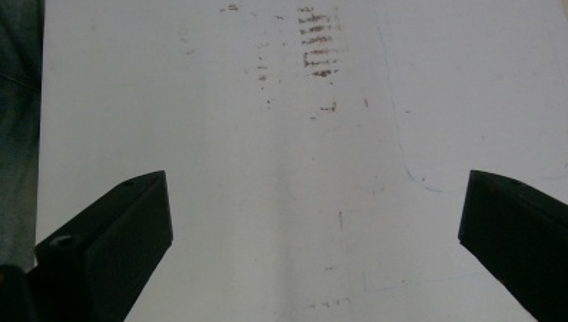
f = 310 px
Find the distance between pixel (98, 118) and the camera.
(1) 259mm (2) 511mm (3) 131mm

(1)

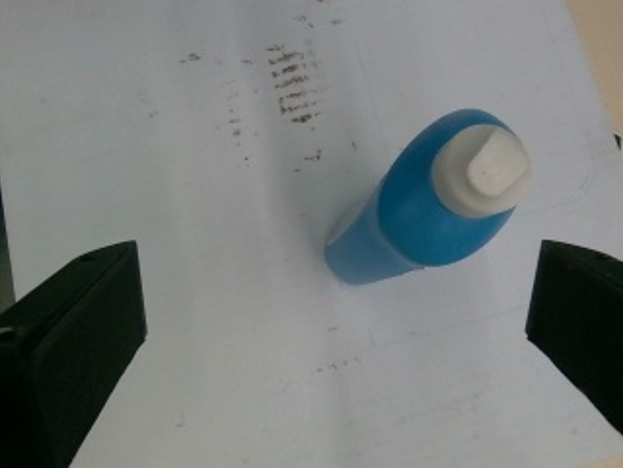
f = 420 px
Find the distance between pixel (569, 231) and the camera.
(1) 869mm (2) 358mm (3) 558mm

(2)

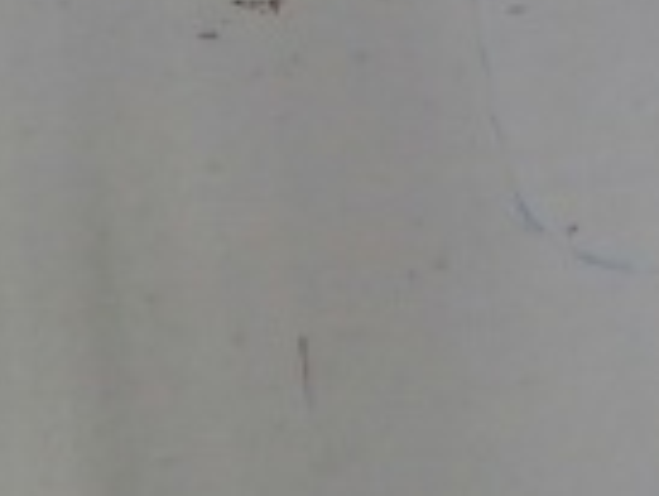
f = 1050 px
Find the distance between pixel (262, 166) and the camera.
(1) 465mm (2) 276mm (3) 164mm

(2)

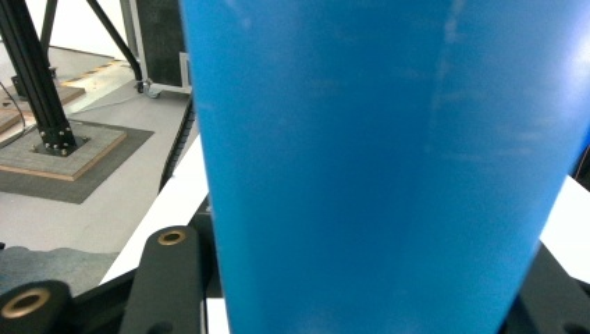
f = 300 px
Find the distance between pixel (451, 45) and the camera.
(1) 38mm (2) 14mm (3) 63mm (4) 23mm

(1)

